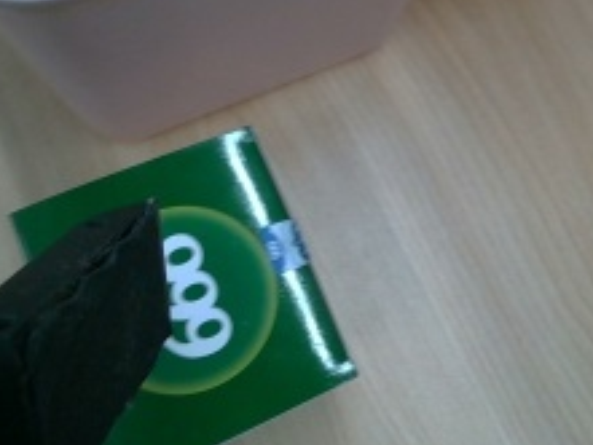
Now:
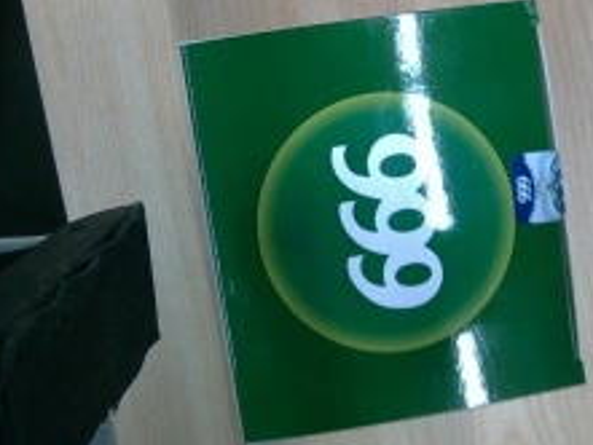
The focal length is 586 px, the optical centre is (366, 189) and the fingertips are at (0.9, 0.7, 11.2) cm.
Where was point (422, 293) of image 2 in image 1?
[219, 340]
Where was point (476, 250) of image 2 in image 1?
[250, 300]
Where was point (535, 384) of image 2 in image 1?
[320, 384]
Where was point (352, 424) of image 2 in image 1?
out of view
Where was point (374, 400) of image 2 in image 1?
[201, 430]
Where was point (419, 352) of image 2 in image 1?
[227, 384]
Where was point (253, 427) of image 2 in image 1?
out of view
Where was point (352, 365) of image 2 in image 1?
[180, 408]
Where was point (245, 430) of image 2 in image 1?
out of view
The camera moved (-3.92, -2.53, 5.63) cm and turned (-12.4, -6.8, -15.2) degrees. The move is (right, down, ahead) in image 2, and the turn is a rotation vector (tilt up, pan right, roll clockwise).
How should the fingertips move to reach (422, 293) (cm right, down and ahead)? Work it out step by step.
Same point in image 1: (219, 340)
Lens distortion: small
Without the rotation = (219, 340) rotated by (12.4, 6.8, 15.2) degrees = (277, 177)
Shift in x = 277 - 422 = -145 px
Pixels from centre = 277 - 366 = -89 px
Depth = (focal length × move right - pixels from centre × move ahead) / shift = (586 × (-3.92) - (-89) × 5.63) / (-145) = (-2297.12 - (-501.07)) / (-145) = -1796.05 / (-145) = 12.4 cm
Right of the camera = (x - centre x) × depth / focal length = (422 - 366) × 12.4 / 586 = 1.2 cm
Down from the camera = (y - centre y) × depth / focal length = (293 - 189) × 12.4 / 586 = 2.2 cm
Offset = (right, down, depth) - fingertips = (1.2, 2.2, 12.4) - (0.9, 0.7, 11.2) = (0.3, 1.5, 1.2) cm
If I closed now, would that point be between the fingertips? no
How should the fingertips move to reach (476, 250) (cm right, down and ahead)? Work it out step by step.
Same point in image 1: (250, 300)
Lens distortion: small
Without the rotation = (250, 300) rotated by (12.4, 6.8, 15.2) degrees = (314, 148)
Shift in x = 314 - 476 = -162 px
Pixels from centre = 314 - 366 = -52 px
Depth = (focal length × move right - pixels from centre × move ahead) / shift = (586 × (-3.92) - (-52) × 5.63) / (-162) = (-2297.12 - (-292.76)) / (-162) = -2004.36 / (-162) = 12.4 cm
Right of the camera = (x - centre x) × depth / focal length = (476 - 366) × 12.4 / 586 = 2.3 cm
Down from the camera = (y - centre y) × depth / focal length = (250 - 189) × 12.4 / 586 = 1.3 cm
Offset = (right, down, depth) - fingertips = (2.3, 1.3, 12.4) - (0.9, 0.7, 11.2) = (1.4, 0.6, 1.2) cm
If I closed now, would that point be between the fingertips? maybe
